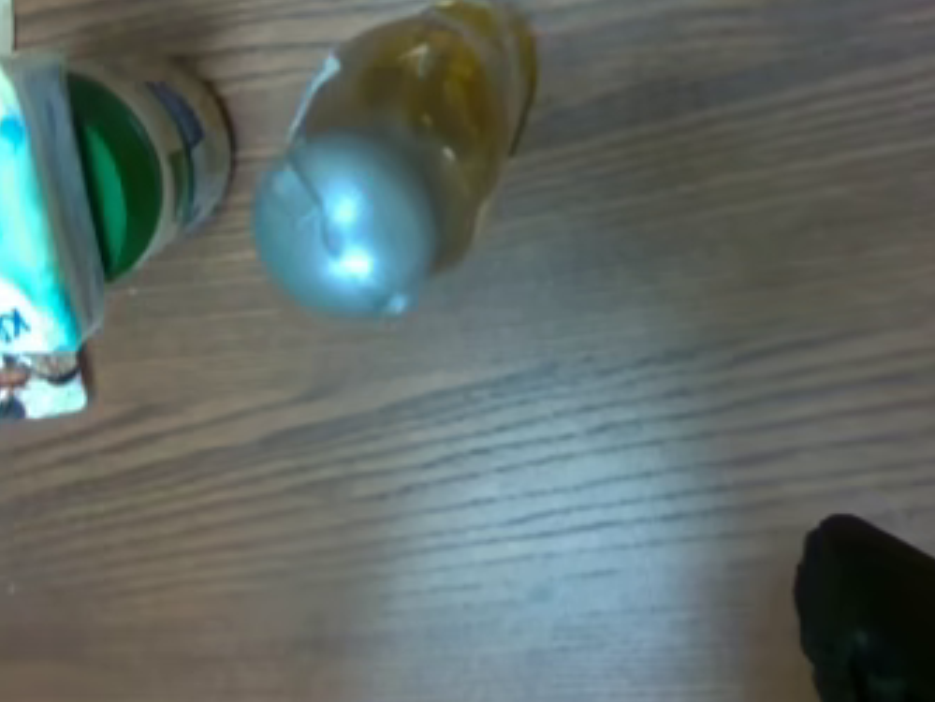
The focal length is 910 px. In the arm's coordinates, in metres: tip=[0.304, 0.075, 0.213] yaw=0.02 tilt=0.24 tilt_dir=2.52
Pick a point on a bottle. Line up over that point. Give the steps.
Bottle: pixel (377, 189)
Where the gripper would land: (500, 144)
Gap right in the picture ≈ -0.010 m
Gap up in the picture ≈ 0.025 m (as if seen from straight overhead; perspective puts the point's pixel below the landing spot)
Picture right, in the arm's axes = (cos(yaw), sin(yaw)) = (cos(0.02), sin(0.02)) = (1.000, 0.020)
Picture up, in the arm's axes = (-sin(yaw), cos(yaw)) = (-0.020, 1.000)
Move = gap right × picture right + gap up × picture up = -0.010 × (1.000, 0.020) + 0.025 × (-0.020, 1.000) = (-0.011, 0.025) m
Target = tip + move = (0.304, 0.075) + (-0.011, 0.025) = (0.293, 0.100) m
Length of the move = √((-0.011)² + 0.025²) = 0.027 m
Lined up to begin with (within 0.02 m)? 0.027 ≥ 0.02, so no
